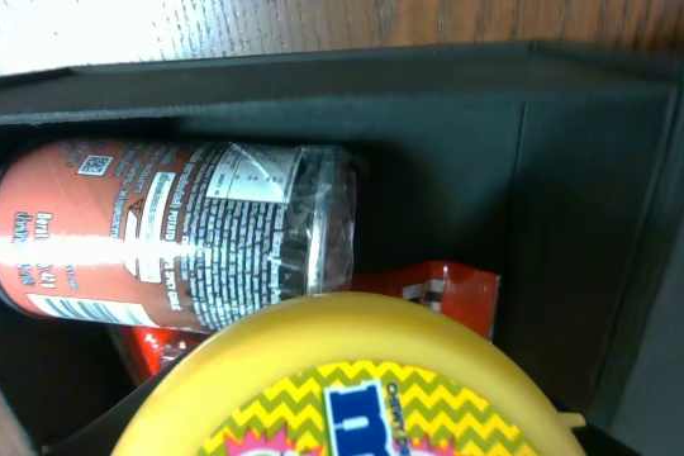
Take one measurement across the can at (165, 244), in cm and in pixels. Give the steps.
Physical size ≈ 5.6 cm
Endpoints: (163, 326), (168, 143)
Size in pixels = √((168 - 163)² + (326 - 143)²) = 183 px
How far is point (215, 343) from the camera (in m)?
0.063
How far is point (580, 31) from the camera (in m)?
0.140
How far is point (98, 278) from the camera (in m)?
0.116
